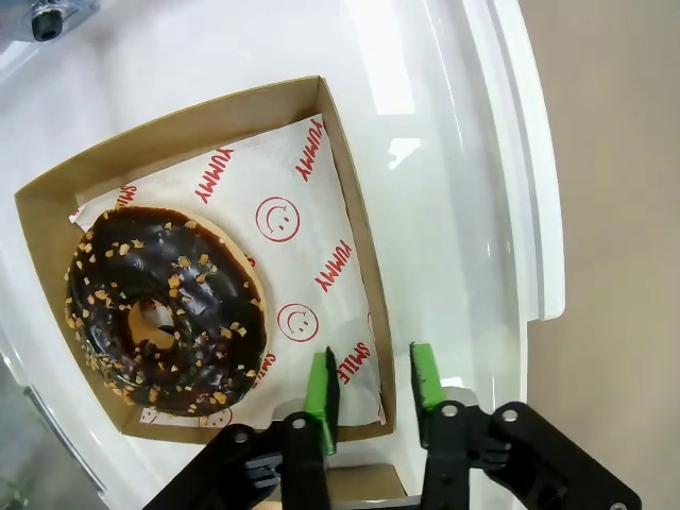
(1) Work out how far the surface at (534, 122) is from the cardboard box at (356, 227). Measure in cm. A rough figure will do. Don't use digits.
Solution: eight centimetres
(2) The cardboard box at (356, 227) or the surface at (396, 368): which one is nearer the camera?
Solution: the cardboard box at (356, 227)
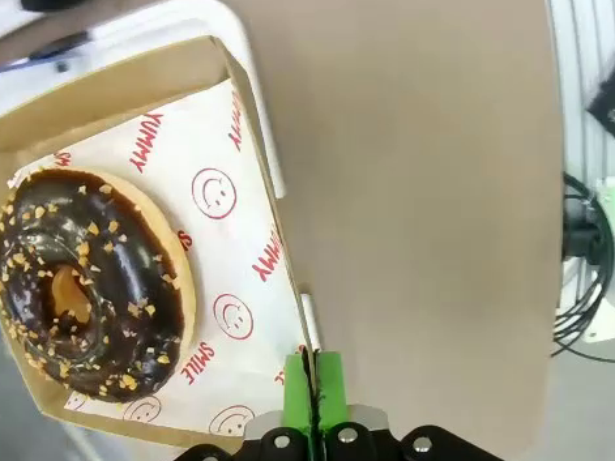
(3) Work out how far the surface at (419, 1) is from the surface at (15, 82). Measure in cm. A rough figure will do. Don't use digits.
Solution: thirty-six centimetres
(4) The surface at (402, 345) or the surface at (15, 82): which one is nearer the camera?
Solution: the surface at (15, 82)
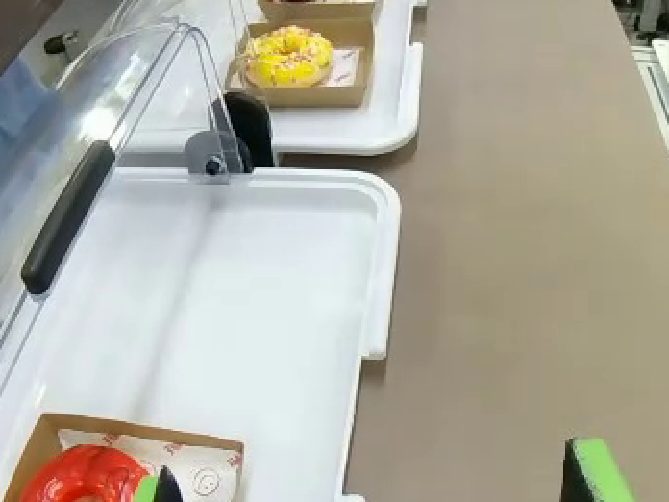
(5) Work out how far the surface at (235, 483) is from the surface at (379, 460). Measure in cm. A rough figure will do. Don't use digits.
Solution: nine centimetres
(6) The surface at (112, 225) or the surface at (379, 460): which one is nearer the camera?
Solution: the surface at (379, 460)
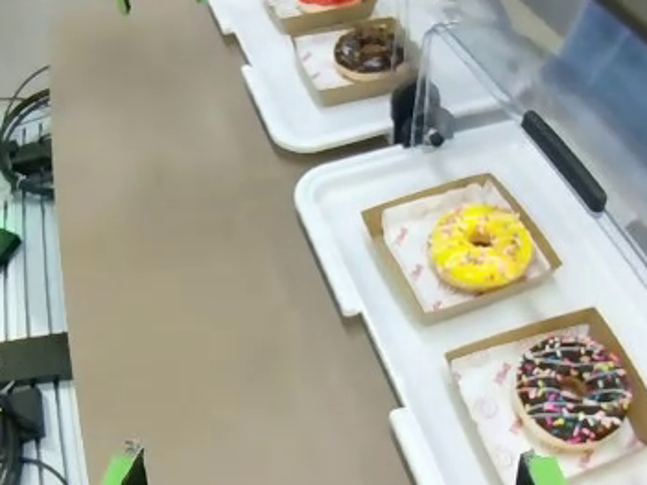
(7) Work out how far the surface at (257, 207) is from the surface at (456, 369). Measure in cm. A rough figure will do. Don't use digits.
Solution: twenty-six centimetres
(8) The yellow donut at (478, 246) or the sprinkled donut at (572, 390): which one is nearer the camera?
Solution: the sprinkled donut
